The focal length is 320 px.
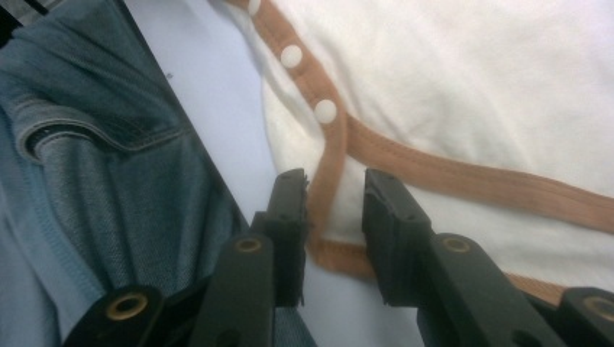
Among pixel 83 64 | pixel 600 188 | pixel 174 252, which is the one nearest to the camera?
pixel 600 188

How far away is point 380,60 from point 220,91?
7.1 centimetres

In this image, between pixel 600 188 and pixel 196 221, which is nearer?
pixel 600 188

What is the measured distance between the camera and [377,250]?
3.22 inches

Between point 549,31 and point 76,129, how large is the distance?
22.3cm

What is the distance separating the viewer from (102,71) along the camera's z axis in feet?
0.713

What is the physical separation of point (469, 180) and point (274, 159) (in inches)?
2.83

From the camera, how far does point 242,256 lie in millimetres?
64

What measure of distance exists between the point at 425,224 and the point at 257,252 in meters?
0.038

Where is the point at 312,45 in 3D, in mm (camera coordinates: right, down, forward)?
(2, -49, 119)

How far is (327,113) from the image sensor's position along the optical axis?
0.115 metres

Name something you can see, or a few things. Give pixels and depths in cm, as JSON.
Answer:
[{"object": "brown hem strip", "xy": [327, 169], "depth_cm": 10.2}, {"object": "white snaps", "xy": [326, 110], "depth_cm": 11.9}]

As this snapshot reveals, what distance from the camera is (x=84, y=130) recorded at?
0.168m

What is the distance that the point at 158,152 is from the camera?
0.666 feet

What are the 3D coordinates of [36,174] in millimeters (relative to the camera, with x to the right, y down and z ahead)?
(-135, 0, 156)

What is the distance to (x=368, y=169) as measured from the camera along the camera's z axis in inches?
3.84

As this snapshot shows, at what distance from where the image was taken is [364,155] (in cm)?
10.5

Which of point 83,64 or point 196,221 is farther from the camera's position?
point 83,64
